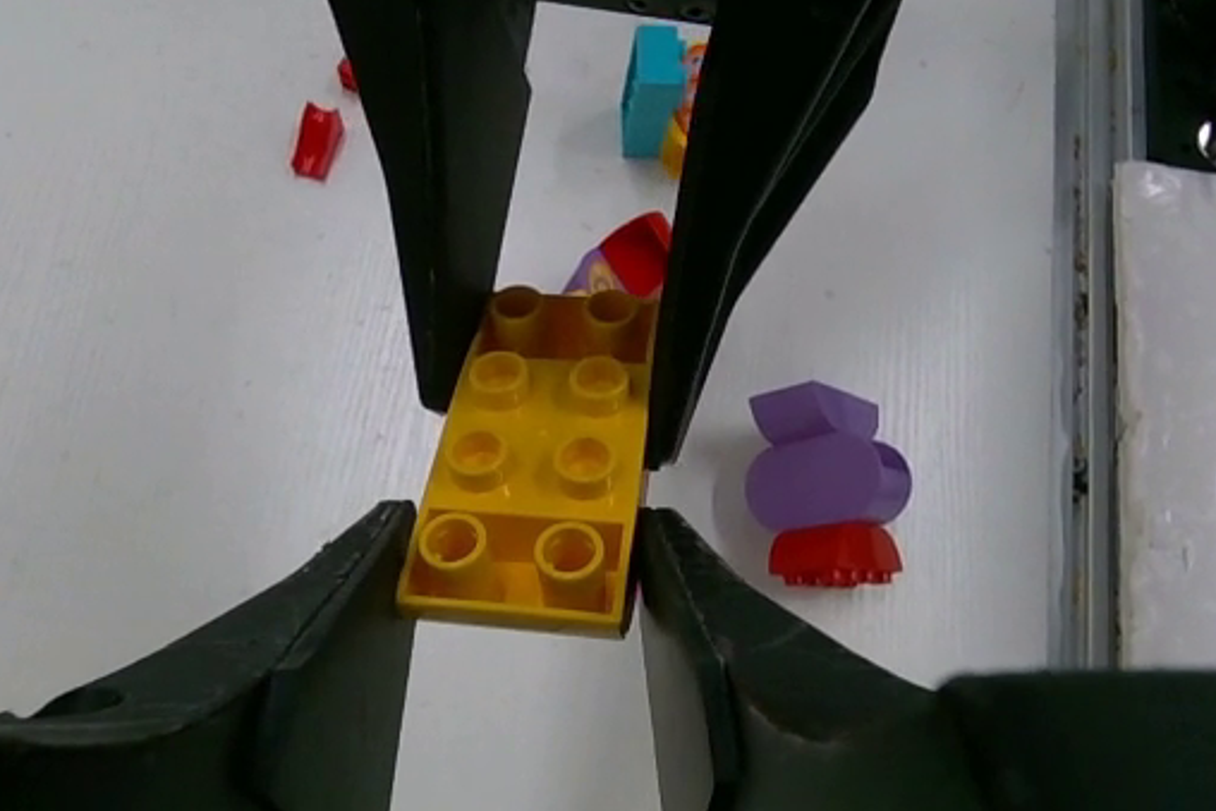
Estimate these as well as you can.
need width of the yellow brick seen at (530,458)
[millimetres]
31
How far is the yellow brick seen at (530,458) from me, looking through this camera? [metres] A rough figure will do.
0.14
